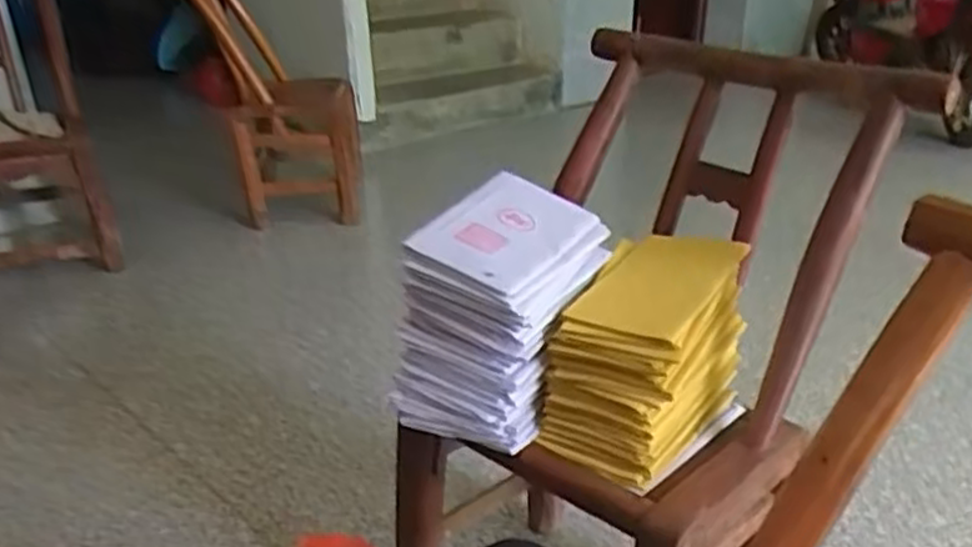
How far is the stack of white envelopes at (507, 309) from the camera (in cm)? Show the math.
Edge pixels: (529, 181), (427, 433)
True size ~ 28.9 cm
Size in pixels = sqrt((529 - 427)**2 + (433 - 181)**2) = 272 px
Focal length ~ 850 px
Distance = focal length * true size / size in pixels = 850 * 28.9 / 272 = 90.3 cm
